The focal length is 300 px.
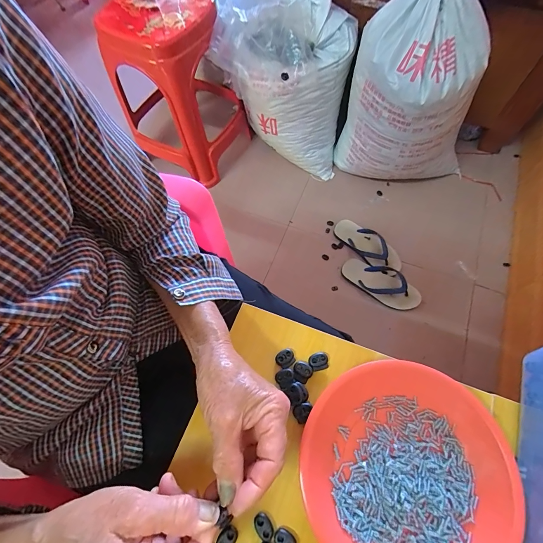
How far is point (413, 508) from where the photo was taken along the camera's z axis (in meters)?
0.274

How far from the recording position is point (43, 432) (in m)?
0.332

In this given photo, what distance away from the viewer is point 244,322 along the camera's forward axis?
364 millimetres

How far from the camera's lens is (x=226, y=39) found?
80.9 cm

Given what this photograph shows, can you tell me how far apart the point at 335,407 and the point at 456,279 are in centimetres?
76.0

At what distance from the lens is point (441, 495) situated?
27.6cm

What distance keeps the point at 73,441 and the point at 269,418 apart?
264 millimetres

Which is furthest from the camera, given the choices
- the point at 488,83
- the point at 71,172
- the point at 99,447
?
the point at 488,83

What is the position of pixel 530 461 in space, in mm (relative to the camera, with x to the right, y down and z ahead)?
(241, 177, 274)

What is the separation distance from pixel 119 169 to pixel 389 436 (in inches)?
14.70

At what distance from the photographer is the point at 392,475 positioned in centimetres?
28.4

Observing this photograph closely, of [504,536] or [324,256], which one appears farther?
[324,256]

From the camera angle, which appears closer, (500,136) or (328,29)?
(328,29)

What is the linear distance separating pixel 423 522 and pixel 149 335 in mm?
351

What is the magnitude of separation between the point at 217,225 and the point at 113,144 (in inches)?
9.93

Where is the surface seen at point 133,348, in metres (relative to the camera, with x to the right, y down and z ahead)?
(-0.169, 0.095, 0.368)

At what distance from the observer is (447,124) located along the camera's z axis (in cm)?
77.6

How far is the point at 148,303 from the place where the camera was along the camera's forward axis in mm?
390

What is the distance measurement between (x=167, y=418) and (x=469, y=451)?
368 millimetres

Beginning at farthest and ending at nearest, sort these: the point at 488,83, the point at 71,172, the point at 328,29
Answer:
the point at 488,83, the point at 328,29, the point at 71,172

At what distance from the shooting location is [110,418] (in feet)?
1.192

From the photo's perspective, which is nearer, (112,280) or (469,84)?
(112,280)

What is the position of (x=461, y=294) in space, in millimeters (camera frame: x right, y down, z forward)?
(552, 69, 867)
